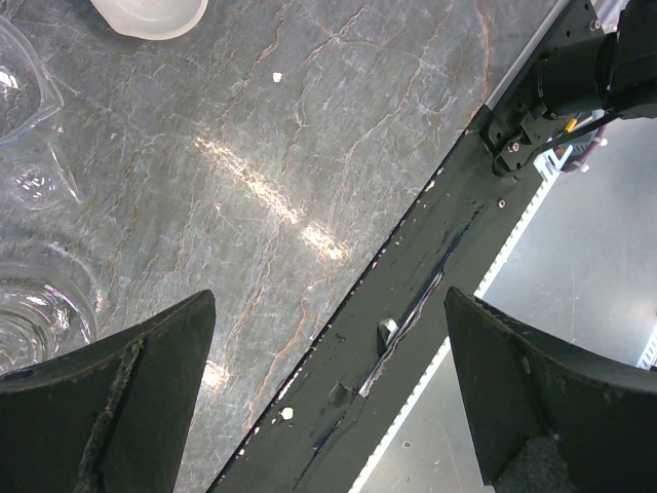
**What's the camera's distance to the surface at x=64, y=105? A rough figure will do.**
22 cm

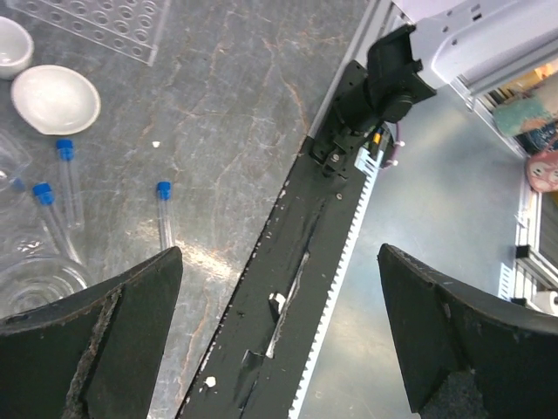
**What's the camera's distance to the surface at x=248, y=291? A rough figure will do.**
38 cm

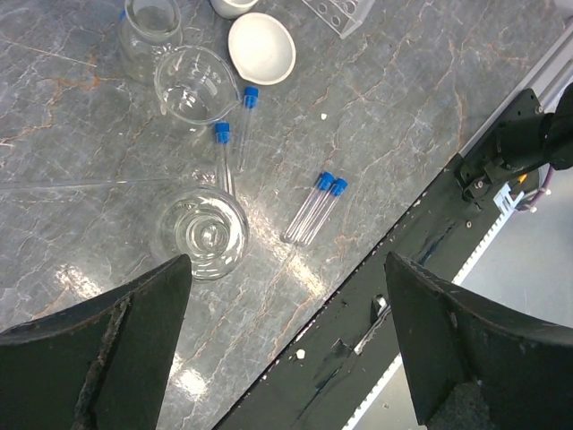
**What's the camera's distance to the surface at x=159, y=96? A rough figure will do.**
30 cm

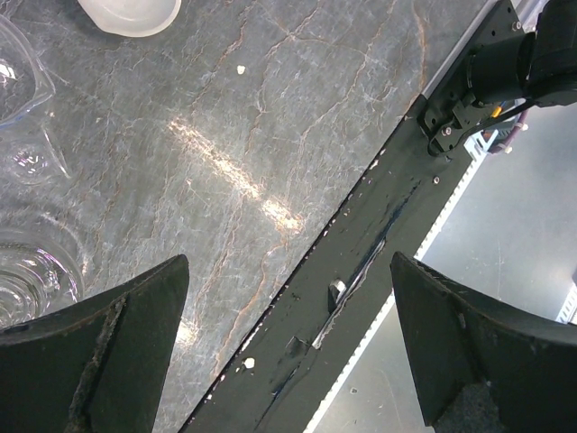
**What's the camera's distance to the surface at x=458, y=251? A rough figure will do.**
43 cm

